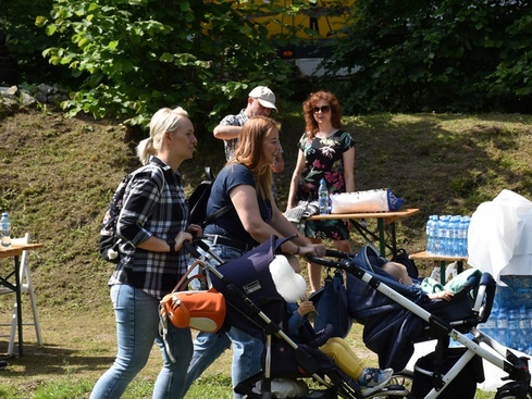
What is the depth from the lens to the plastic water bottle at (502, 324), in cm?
1347.5
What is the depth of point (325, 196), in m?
17.100
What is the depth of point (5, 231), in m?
16.723
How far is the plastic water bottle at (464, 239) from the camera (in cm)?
1408.2
